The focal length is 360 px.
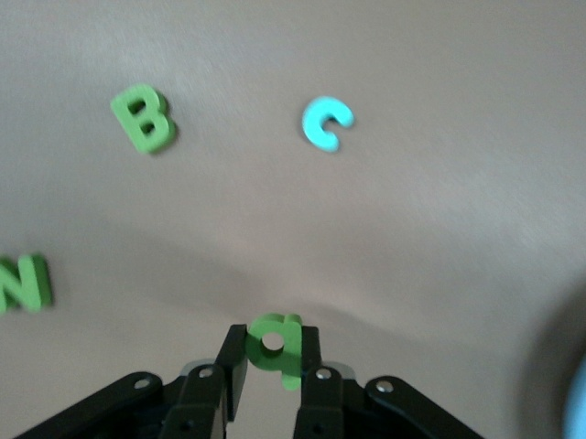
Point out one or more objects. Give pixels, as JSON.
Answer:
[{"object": "green letter", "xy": [275, 343]}]

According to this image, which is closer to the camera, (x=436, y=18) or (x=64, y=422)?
(x=64, y=422)

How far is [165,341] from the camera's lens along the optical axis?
0.208 meters

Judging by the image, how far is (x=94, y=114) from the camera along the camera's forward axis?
0.619 feet

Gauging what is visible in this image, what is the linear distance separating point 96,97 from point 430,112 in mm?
176

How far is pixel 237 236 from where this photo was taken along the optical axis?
0.645 feet

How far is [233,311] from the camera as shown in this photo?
0.667ft

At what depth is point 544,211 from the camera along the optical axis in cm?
18.9

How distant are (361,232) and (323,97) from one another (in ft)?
0.244

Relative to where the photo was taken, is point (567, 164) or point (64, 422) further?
point (567, 164)

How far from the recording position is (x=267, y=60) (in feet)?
0.596

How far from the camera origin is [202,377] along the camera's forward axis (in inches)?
4.56

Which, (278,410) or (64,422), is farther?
(278,410)

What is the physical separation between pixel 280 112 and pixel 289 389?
135 mm

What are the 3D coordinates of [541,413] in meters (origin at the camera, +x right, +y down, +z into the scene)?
(0.144, 0.112, 0.207)

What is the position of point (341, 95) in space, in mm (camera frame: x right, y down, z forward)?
(23, -66, 183)

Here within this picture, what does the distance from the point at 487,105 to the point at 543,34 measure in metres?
0.042

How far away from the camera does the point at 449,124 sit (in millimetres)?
184
